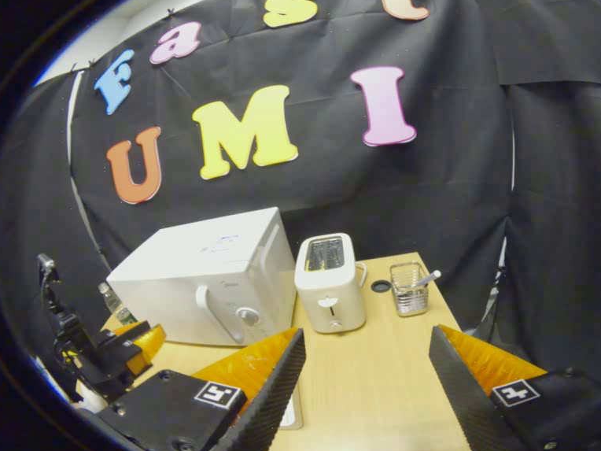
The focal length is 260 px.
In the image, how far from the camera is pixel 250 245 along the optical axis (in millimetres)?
477

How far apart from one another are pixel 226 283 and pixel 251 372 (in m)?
0.341

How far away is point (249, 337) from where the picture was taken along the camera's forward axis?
478 millimetres

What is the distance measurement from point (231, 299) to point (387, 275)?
0.443 m

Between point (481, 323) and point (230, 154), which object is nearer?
point (230, 154)

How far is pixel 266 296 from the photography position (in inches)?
18.27

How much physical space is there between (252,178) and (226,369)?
31.31 inches

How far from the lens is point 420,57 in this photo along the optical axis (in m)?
0.589

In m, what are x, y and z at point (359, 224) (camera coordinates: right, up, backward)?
(0.199, 0.003, -0.843)

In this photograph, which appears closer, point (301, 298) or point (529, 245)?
point (301, 298)

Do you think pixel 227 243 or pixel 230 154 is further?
pixel 230 154

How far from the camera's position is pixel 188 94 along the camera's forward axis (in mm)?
738

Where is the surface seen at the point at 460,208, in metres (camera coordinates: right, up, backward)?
(0.562, 0.076, -0.764)

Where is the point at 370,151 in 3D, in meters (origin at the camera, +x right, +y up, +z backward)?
(0.215, 0.271, -0.751)

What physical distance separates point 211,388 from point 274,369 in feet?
0.112

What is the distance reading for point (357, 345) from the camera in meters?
0.459

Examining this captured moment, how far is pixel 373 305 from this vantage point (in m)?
0.564

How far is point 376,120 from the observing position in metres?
0.712

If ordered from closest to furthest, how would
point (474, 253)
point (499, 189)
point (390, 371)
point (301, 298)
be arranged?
1. point (390, 371)
2. point (301, 298)
3. point (499, 189)
4. point (474, 253)

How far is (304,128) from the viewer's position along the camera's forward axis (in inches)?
30.20

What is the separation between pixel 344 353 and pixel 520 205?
82.6 cm

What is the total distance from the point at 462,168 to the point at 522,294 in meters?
0.644

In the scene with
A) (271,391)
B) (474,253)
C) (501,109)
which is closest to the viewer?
(271,391)
